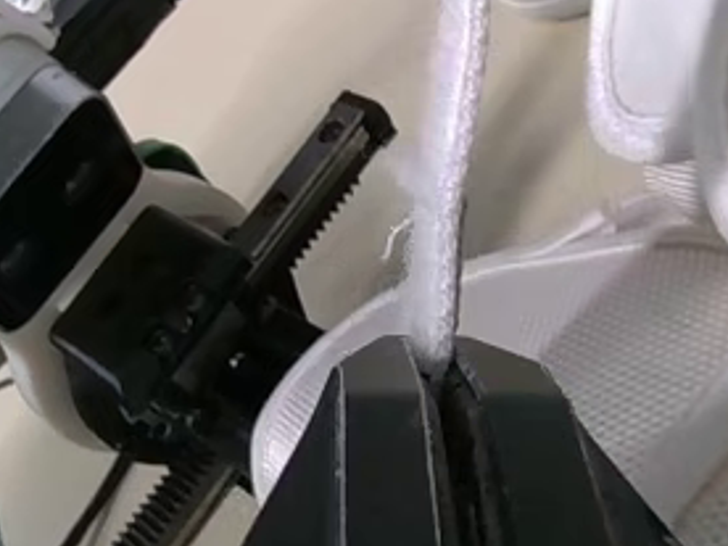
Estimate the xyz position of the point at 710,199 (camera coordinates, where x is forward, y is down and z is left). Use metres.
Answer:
(0.129, -0.009, -0.043)

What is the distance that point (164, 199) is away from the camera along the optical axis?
0.217m

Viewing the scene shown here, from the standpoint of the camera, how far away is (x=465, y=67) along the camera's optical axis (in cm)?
10.7

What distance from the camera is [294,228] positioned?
209mm

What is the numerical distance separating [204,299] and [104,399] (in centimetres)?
3.2

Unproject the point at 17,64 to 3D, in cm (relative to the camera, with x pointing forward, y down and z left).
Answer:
(17.7, -3.6, 5.9)

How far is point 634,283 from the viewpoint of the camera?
13.7 centimetres

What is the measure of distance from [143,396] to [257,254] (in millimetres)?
36

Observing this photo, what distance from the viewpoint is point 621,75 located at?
0.503 feet

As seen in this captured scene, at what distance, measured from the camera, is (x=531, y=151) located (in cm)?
27.5

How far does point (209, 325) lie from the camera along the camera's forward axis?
7.84 inches

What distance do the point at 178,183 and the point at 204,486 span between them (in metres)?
0.065

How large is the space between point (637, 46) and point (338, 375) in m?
0.087

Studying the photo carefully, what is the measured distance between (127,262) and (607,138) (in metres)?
0.102

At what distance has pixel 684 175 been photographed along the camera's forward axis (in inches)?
5.80

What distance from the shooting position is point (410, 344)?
4.13 inches

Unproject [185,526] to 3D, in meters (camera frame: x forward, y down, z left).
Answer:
(0.220, 0.054, 0.038)
